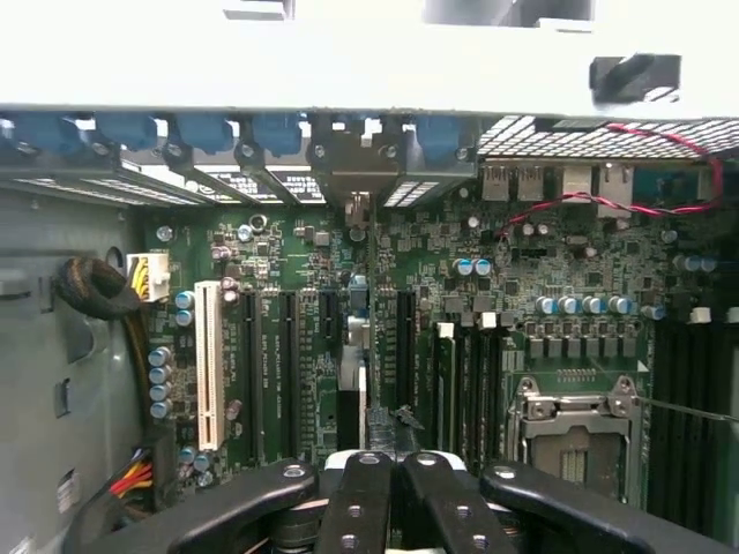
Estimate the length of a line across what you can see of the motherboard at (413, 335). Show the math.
Actual size ≈ 27.3 cm
Endpoints: (150, 327), (653, 343)
Size in pixels = √((653 - 150)² + (343 - 327)²) = 503 px
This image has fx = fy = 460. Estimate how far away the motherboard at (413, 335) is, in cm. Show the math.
Distance from the camera = focal length × actual size / size in pixels = 460 × 27.3 / 503 = 25.0 cm
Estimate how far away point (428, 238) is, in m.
0.241
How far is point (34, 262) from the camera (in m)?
0.163
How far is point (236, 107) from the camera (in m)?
0.088
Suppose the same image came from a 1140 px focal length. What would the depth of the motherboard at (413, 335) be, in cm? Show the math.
Distance from the camera = focal length × actual size / size in pixels = 1140 × 27.3 / 503 = 61.9 cm
